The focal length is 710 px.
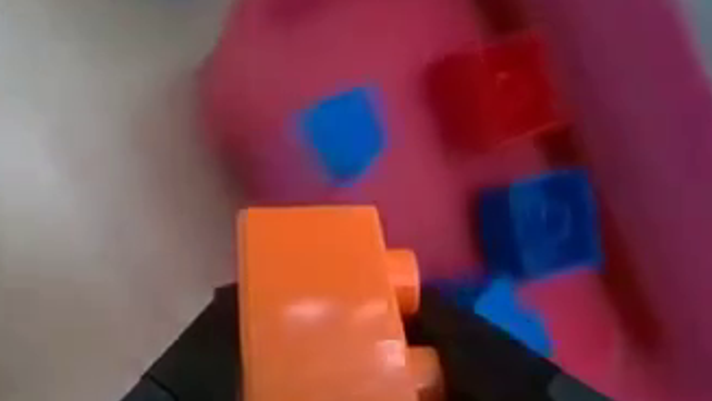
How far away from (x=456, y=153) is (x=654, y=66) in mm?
63

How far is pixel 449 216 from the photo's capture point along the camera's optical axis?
24.2cm

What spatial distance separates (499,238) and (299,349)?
0.545 feet

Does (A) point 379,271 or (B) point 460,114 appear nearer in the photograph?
(A) point 379,271

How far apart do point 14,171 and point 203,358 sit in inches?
4.81

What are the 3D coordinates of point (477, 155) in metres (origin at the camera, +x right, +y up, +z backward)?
(0.040, 0.015, -0.250)

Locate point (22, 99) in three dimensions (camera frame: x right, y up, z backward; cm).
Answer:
(-8.8, 2.7, -17.6)

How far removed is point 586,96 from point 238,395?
0.19m

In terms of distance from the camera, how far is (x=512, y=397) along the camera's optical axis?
7.4 centimetres

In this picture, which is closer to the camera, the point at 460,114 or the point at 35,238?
the point at 35,238

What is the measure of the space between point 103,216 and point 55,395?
0.05m

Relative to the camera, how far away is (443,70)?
0.775 ft

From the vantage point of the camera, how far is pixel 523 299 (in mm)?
256

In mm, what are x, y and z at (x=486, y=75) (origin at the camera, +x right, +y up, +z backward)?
(40, 39, -231)

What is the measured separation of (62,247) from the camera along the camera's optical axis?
0.18 m

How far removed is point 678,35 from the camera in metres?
0.21

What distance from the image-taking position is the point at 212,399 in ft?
0.23

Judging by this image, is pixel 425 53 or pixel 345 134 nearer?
pixel 345 134

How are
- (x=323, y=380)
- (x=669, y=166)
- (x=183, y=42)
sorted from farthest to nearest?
(x=669, y=166) > (x=183, y=42) > (x=323, y=380)

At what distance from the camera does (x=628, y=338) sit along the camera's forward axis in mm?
272

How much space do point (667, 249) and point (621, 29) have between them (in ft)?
0.24

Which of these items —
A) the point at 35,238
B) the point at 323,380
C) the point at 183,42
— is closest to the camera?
the point at 323,380

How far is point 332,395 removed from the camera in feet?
0.26
